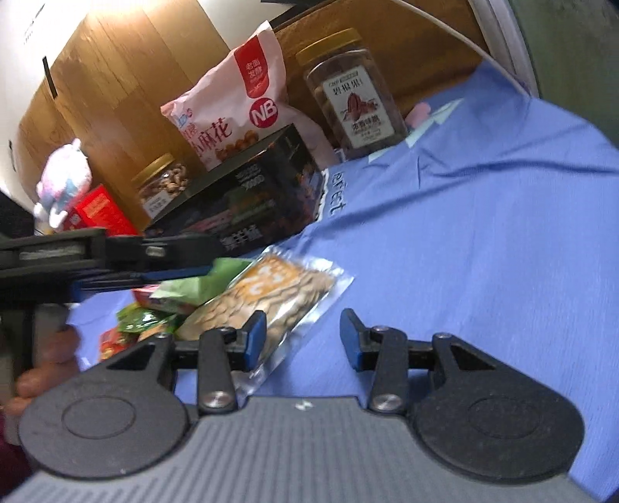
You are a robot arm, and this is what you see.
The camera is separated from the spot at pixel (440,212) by 19.2 cm.
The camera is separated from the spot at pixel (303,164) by 30.9 cm.
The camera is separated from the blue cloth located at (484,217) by 16.5 cm.
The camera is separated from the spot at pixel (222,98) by 36.6 cm.
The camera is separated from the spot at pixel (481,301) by 12.5 cm.
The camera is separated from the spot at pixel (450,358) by 7.0 cm.
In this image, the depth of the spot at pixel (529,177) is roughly 16.1 cm.
